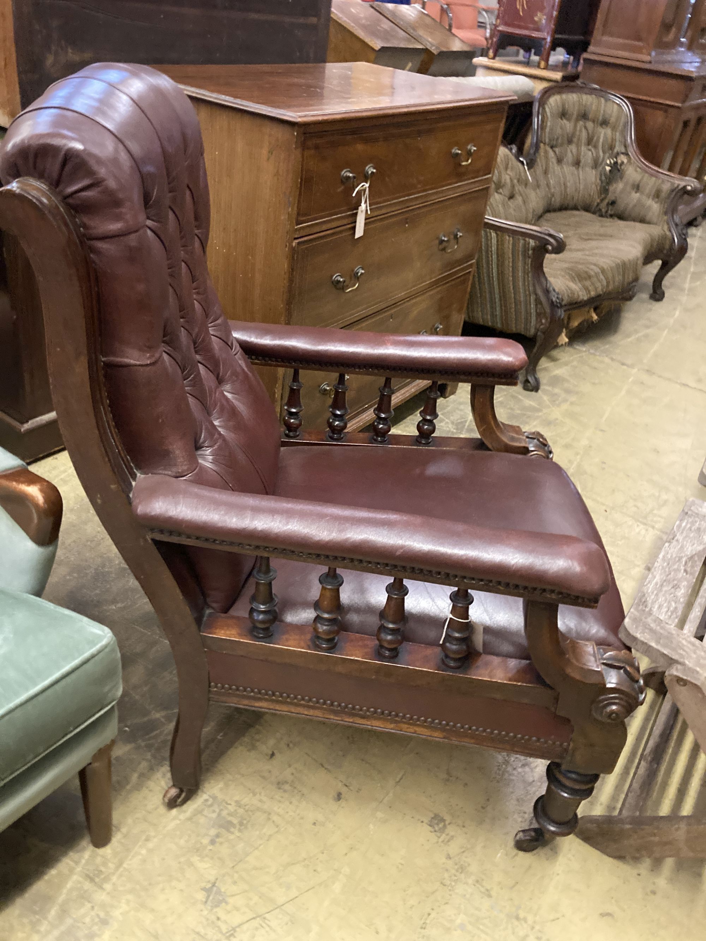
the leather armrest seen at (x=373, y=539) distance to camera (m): 1.39
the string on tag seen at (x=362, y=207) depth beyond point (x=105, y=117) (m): 0.69
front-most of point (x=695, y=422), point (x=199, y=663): point (x=199, y=663)
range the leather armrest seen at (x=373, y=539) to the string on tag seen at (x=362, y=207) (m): 0.83
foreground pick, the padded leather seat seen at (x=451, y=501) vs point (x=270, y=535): point (x=270, y=535)
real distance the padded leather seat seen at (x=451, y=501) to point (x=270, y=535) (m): 0.41
